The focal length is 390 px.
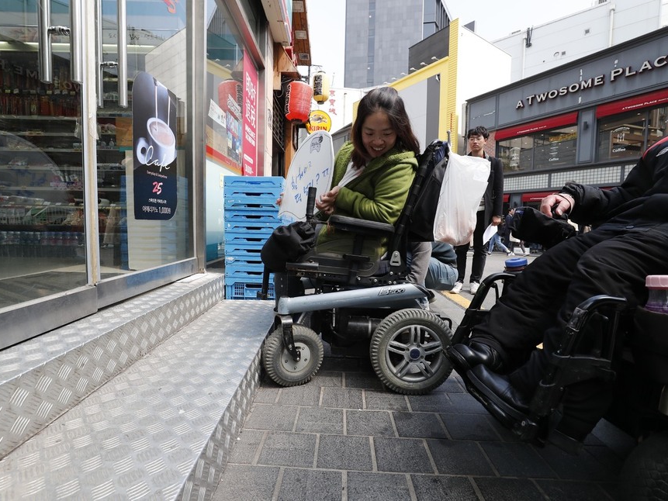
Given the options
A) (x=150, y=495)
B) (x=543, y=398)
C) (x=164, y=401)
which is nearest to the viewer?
(x=150, y=495)

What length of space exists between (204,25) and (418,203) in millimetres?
3232

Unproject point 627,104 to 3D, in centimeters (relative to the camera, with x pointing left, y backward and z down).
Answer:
(-1152, -1555, -575)

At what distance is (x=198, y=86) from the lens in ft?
12.9

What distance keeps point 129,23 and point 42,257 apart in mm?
1930

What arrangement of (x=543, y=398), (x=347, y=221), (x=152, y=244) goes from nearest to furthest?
(x=543, y=398) < (x=347, y=221) < (x=152, y=244)

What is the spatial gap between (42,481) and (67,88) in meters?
2.19

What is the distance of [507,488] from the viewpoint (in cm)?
153

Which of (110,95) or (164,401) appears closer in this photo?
(164,401)

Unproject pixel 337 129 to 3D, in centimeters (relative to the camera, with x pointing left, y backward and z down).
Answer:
(-35, -3579, -1100)

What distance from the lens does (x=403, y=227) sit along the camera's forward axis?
2.30m

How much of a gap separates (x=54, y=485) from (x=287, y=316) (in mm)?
1289

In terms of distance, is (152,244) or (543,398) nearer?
(543,398)

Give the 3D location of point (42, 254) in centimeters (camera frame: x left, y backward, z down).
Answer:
(185, -247, 3)

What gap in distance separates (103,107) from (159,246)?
1177 millimetres

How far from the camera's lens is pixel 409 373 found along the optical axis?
2.32 metres

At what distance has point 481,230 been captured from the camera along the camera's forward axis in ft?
17.0

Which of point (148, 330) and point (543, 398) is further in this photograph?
point (148, 330)

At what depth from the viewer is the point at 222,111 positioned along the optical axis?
5405mm

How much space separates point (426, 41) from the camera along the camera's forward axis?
2733 cm

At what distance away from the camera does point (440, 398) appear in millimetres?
2327

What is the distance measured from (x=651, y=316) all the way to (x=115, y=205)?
298 centimetres

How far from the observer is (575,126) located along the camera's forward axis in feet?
57.4
